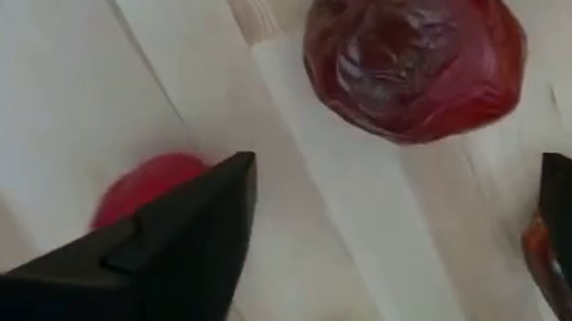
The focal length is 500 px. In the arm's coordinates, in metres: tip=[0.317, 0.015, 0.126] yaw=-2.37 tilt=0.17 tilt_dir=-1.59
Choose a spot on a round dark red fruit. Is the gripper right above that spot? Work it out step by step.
Round dark red fruit: pixel (415, 40)
Going straight down, the gripper lands at: (357, 90)
Error right in the picture ≈ 0.020 m
Error up in the picture ≈ 0.019 m
Picture right, in the arm's axes = (cos(yaw), sin(yaw)) = (cos(-2.37), sin(-2.37)) = (-0.717, -0.697)
Picture up, in the arm's axes = (-sin(yaw), cos(yaw)) = (0.697, -0.717)
Move = error right × picture right + error up × picture up = 0.020 × (-0.717, -0.697) + 0.019 × (0.697, -0.717) = (-0.001, -0.028) m
New position = tip + move = (0.317, 0.015) + (-0.001, -0.028) = (0.316, -0.013) m
Distance to move = √((-0.001)² + (-0.028)²) = 0.028 m
Lined up (within 0.02 m)? 0.028 ≥ 0.02, so no
